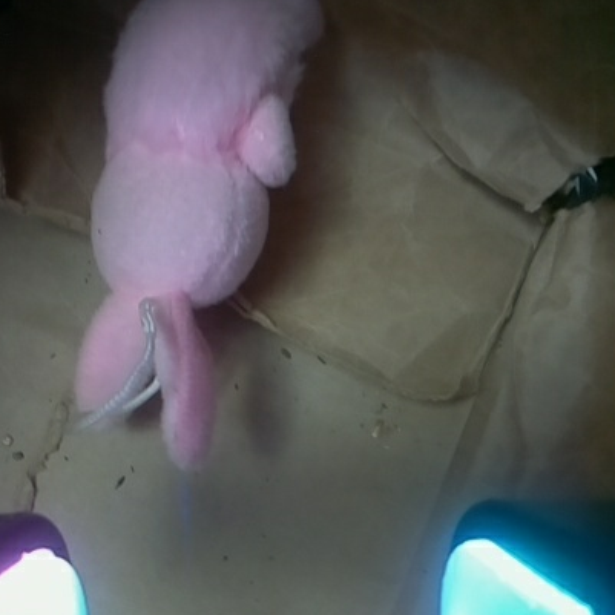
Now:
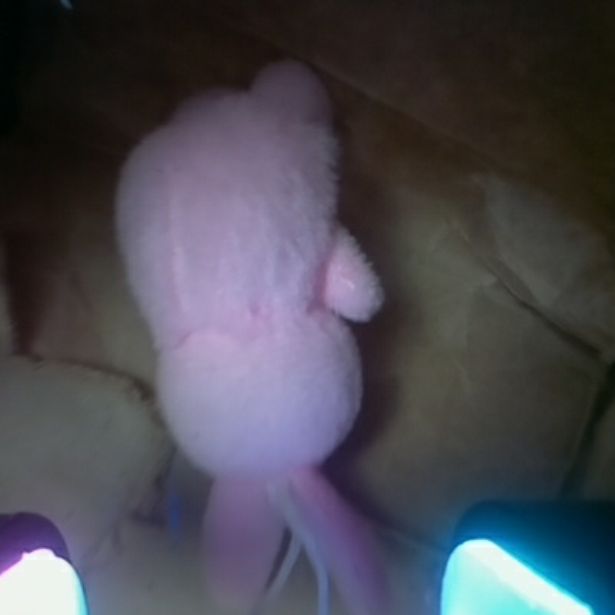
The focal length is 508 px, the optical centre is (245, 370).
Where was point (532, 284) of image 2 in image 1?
[471, 154]
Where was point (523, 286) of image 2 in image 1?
[463, 157]
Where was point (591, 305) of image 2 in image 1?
[520, 168]
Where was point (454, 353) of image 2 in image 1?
[402, 217]
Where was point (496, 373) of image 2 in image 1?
[438, 235]
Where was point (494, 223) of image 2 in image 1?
[437, 98]
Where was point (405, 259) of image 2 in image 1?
[360, 136]
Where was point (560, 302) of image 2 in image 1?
[494, 169]
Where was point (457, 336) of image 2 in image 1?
[405, 203]
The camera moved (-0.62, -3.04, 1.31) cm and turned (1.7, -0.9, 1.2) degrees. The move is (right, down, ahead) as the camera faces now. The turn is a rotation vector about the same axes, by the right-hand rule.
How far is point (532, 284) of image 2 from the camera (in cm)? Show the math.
In image 1: (471, 154)
Lens distortion: too large to triangulate
Depth by eye ≈ 10.3 cm
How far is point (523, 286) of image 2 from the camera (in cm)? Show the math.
In image 1: (463, 157)
Lens distortion: too large to triangulate
Depth by eye ≈ 10.5 cm
